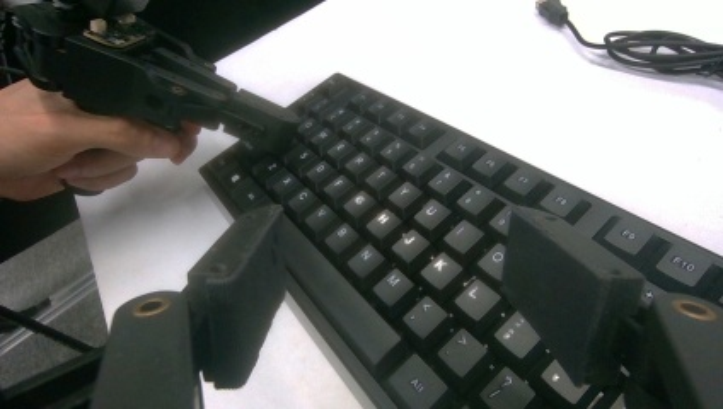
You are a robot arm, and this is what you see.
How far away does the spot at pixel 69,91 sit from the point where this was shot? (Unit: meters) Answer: 0.181 m
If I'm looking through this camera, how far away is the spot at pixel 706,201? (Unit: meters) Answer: 0.169 m
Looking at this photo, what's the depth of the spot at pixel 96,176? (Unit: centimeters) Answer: 23.2 cm
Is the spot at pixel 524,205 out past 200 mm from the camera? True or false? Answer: False
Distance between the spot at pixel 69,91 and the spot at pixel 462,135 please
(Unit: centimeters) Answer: 20.3 cm
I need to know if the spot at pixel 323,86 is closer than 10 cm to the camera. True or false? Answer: False
